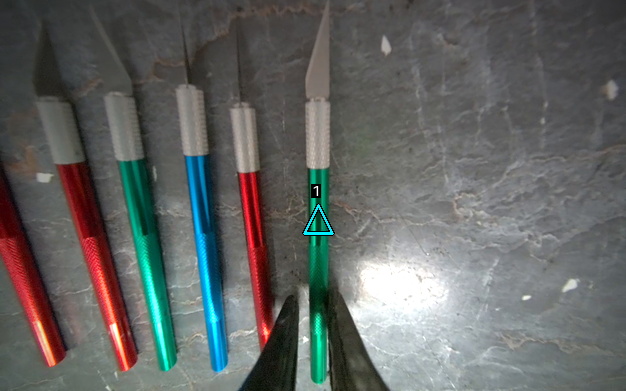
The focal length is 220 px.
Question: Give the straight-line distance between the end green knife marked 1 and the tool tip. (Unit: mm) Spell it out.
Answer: Forty-two millimetres.

